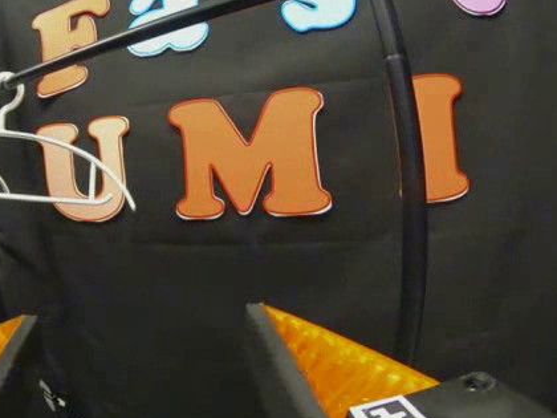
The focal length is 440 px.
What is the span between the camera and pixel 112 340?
3.866 feet

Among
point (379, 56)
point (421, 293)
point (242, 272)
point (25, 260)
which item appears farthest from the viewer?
point (25, 260)

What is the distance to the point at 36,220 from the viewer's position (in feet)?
3.84

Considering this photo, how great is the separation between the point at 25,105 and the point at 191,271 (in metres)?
0.77

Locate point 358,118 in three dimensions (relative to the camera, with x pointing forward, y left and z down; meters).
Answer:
(0.938, -0.189, -0.219)

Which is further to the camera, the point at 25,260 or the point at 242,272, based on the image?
the point at 25,260

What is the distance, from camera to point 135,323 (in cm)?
114.5

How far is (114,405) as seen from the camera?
4.068 ft

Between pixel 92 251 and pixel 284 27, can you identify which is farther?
pixel 92 251

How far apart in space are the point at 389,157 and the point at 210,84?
0.47 metres

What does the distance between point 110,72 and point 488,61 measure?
99.0cm

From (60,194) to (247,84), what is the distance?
0.66 metres

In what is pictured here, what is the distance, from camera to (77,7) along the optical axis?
102.1 centimetres

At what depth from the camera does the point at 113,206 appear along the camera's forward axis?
1.10m

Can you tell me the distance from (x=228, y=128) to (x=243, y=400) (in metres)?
0.85

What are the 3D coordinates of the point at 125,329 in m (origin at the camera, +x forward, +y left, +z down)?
(1.160, 0.419, 0.419)

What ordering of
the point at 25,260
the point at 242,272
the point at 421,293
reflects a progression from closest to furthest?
the point at 421,293, the point at 242,272, the point at 25,260

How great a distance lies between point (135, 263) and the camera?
1109 millimetres

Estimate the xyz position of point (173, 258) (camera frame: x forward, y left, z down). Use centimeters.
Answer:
(108.2, 26.7, 14.8)

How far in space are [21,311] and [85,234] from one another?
0.48 m

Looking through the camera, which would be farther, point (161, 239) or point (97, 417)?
point (97, 417)

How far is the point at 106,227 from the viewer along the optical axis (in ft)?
3.66

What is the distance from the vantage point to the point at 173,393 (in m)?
1.17
